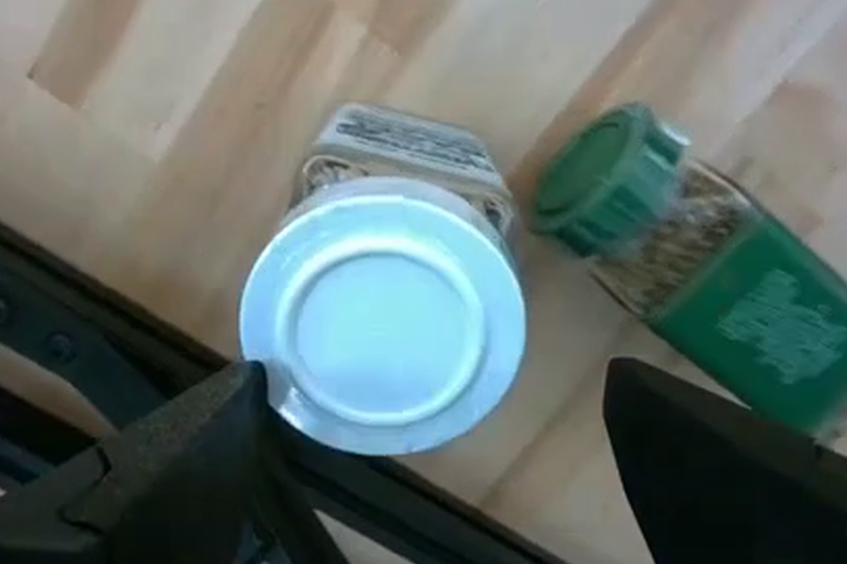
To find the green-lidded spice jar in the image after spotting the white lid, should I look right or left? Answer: right
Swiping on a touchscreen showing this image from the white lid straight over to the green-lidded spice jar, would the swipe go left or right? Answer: right
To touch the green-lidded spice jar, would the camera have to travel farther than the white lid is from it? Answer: yes
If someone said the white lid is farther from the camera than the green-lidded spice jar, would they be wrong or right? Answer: wrong
